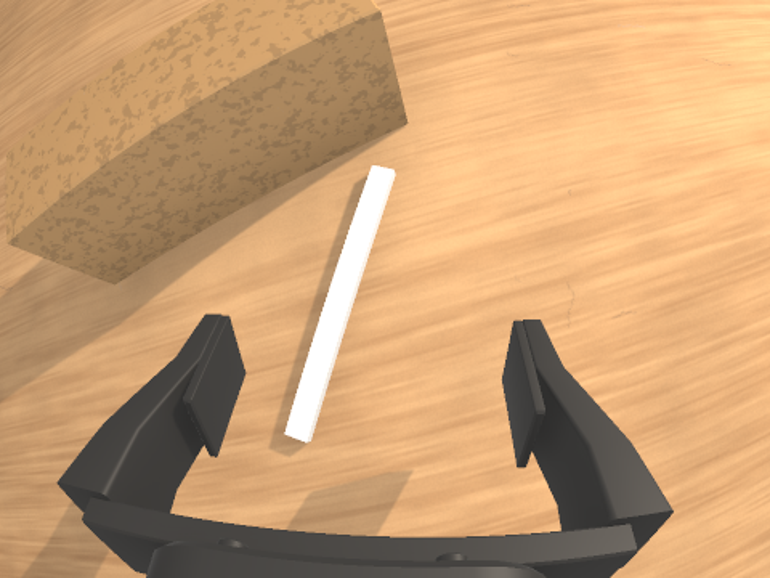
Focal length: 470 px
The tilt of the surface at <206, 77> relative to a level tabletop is 0 degrees.
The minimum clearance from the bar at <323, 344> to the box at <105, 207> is 12 millimetres.
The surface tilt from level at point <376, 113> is 90 degrees.
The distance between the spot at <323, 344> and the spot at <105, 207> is 87 millimetres.
